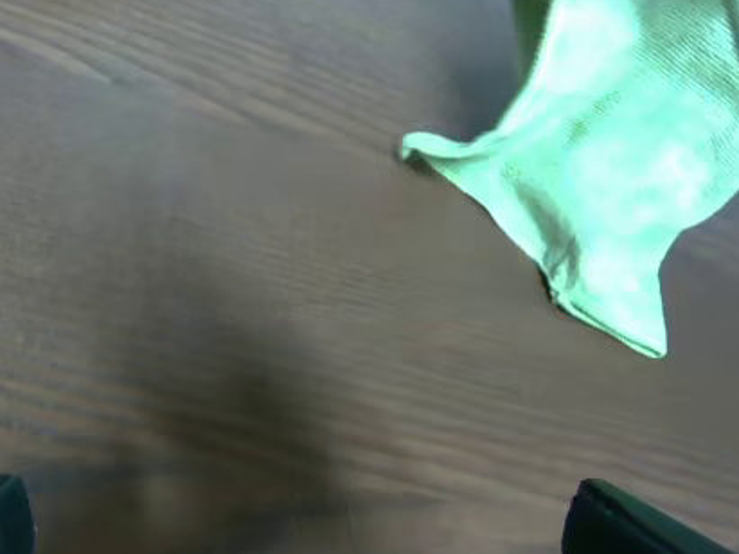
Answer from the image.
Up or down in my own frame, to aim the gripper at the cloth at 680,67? up
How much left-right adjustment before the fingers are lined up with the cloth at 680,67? right: 7.3 inches
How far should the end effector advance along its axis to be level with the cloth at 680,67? about 8.9 inches
